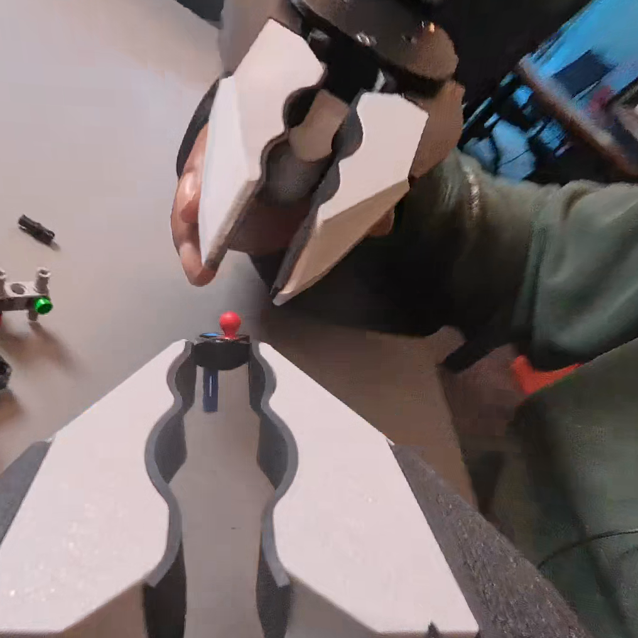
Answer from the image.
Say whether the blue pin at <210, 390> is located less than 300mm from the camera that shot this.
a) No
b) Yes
b
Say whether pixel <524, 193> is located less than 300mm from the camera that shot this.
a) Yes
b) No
b
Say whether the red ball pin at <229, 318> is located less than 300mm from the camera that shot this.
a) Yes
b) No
a
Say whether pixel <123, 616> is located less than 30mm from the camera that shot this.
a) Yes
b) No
b
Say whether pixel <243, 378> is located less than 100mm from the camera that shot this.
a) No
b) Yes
a
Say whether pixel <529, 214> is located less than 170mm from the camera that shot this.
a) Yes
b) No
b
